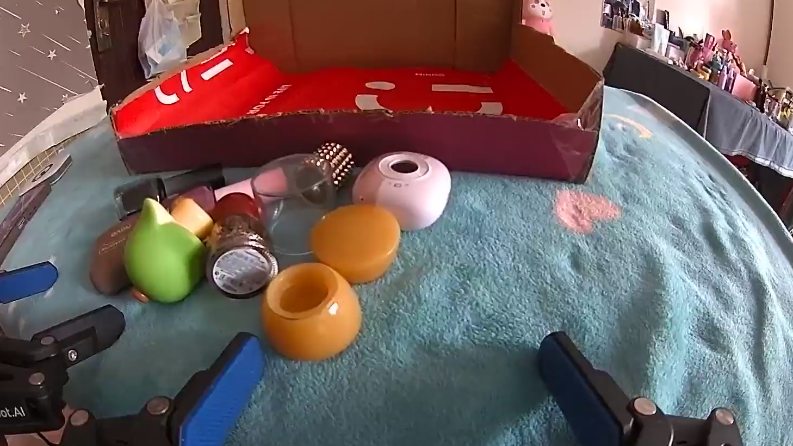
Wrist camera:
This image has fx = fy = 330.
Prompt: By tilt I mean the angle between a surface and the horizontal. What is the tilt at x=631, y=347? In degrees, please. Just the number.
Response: 0

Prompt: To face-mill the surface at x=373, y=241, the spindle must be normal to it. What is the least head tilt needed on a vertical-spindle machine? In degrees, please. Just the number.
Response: 10

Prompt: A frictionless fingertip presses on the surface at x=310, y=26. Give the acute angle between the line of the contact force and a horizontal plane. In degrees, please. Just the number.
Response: 0

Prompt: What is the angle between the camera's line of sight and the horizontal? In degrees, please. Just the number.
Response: 39

